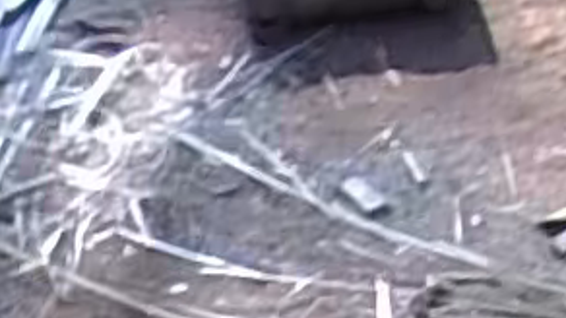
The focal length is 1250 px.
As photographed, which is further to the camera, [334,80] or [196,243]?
[334,80]

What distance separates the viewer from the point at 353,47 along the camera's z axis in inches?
64.89

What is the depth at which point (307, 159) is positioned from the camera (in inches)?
58.65

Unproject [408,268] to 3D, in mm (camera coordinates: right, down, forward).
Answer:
(128, 112, 1281)

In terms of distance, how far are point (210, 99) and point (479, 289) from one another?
553 millimetres

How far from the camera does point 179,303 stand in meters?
1.320

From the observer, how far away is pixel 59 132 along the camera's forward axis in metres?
1.634

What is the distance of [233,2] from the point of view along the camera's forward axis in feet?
6.053

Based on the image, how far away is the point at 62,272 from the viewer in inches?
54.34

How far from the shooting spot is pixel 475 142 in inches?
57.30

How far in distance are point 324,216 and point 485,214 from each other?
0.180 m

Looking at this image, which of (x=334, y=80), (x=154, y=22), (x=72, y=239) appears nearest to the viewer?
(x=72, y=239)

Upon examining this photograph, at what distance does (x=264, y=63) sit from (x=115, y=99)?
209mm

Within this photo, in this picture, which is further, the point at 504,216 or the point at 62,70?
the point at 62,70

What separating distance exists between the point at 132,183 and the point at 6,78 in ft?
1.193

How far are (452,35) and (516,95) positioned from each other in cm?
16.9

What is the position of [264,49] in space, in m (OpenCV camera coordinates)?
(-0.026, -0.153, 1.740)

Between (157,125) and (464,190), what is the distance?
17.77 inches

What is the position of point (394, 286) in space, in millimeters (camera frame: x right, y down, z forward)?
(112, 128, 1261)

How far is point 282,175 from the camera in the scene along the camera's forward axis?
1.482m

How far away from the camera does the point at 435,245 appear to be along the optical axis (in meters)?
1.312

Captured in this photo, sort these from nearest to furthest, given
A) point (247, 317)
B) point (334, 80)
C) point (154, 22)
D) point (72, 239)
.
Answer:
point (247, 317) < point (72, 239) < point (334, 80) < point (154, 22)
